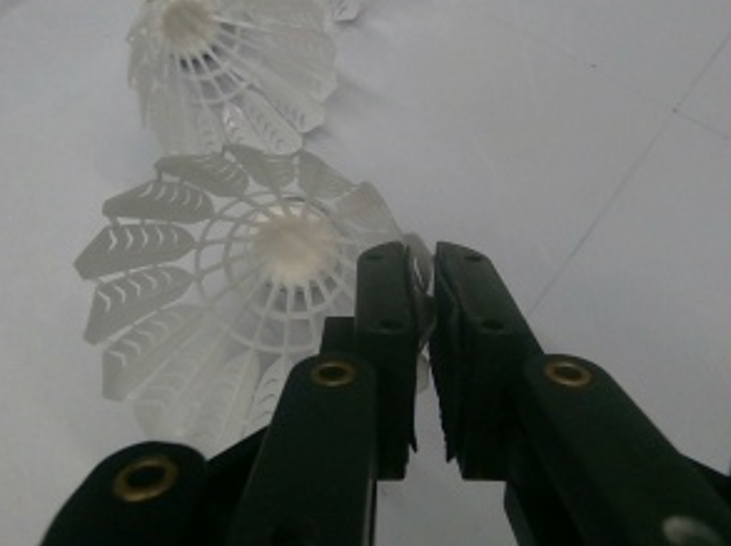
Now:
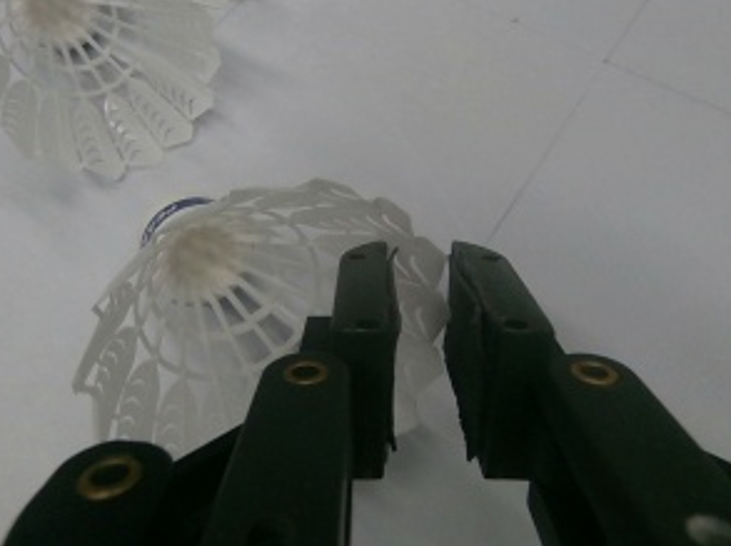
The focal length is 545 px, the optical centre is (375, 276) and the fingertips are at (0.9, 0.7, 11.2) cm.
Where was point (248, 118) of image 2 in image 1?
[351, 136]
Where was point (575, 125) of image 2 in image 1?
[644, 168]
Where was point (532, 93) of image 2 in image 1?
[606, 135]
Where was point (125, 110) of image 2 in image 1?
[241, 119]
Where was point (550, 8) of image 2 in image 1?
[625, 58]
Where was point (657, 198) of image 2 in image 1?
[714, 240]
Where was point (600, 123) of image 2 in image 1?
[667, 167]
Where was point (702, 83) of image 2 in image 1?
out of view
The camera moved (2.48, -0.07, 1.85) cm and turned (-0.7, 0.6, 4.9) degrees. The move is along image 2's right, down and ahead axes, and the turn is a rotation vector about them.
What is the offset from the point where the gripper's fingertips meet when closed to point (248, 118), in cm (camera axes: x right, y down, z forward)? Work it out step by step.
Same point in image 1: (351, 136)
Lens distortion: small
Without the rotation = (351, 136) rotated by (0.7, -0.6, -4.9) degrees = (333, 132)
Shift in x = 333 - 248 = 85 px
Pixels from centre = 333 - 375 = -42 px
Depth = (focal length * move right - pixels from centre * move ahead) / shift = (545 * 2.48 - (-42) * 1.85) / 85 = (1351.6 - (-77.7)) / 85 = 1429.3 / 85 = 16.8 cm
Right of the camera = (x - centre x) * depth / focal length = (248 - 375) * 16.8 / 545 = -3.9 cm
Down from the camera = (y - centre y) * depth / focal length = (118 - 276) * 16.8 / 545 = -4.9 cm
Offset = (right, down, depth) - fingertips = (-3.9, -4.9, 16.8) - (0.9, 0.7, 11.2) = (-4.8, -5.6, 5.6) cm
Between the fingers? no
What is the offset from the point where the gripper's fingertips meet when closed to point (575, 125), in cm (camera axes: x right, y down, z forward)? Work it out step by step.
Same point in image 1: (644, 168)
Lens distortion: small
Without the rotation = (644, 168) rotated by (0.7, -0.6, -4.9) degrees = (627, 139)
Shift in x = 627 - 575 = 52 px
Pixels from centre = 627 - 375 = 252 px
Depth = (focal length * move right - pixels from centre * move ahead) / shift = (545 * 2.48 - 252 * 1.85) / 52 = (1351.6 - 466.2) / 52 = 885.4 / 52 = 17.0 cm
Right of the camera = (x - centre x) * depth / focal length = (575 - 375) * 17.0 / 545 = 6.2 cm
Down from the camera = (y - centre y) * depth / focal length = (125 - 276) * 17.0 / 545 = -4.7 cm
Offset = (right, down, depth) - fingertips = (6.2, -4.7, 17.0) - (0.9, 0.7, 11.2) = (5.3, -5.4, 5.8) cm
Between the fingers? no
